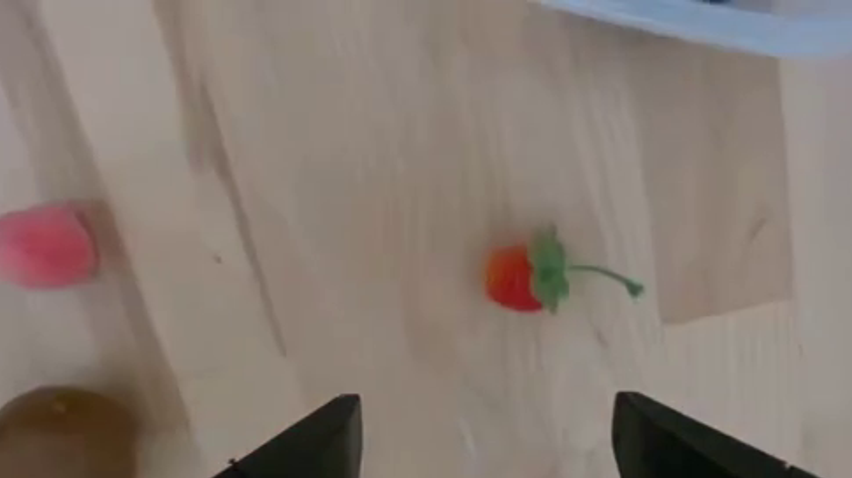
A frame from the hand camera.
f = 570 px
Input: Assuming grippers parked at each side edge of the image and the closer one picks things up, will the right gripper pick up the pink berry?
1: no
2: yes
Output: 1
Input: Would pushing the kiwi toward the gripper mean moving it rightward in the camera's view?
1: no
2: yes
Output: 2
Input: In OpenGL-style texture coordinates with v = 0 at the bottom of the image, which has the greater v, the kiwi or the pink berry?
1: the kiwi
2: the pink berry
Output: 2
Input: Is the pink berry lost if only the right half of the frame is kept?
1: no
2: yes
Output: 2
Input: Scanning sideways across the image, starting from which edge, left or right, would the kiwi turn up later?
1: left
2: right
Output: 2
